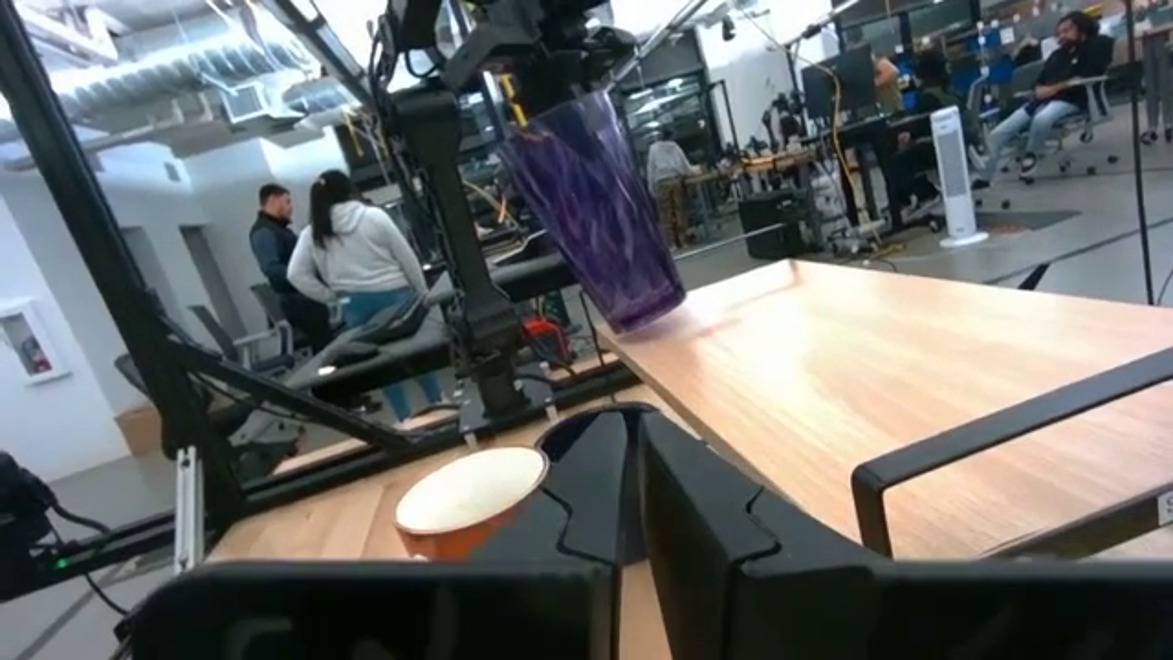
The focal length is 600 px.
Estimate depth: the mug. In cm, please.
33.9 cm.
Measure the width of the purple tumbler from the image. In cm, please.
7.9 cm.
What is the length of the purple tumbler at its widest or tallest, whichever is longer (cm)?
17.1 cm.
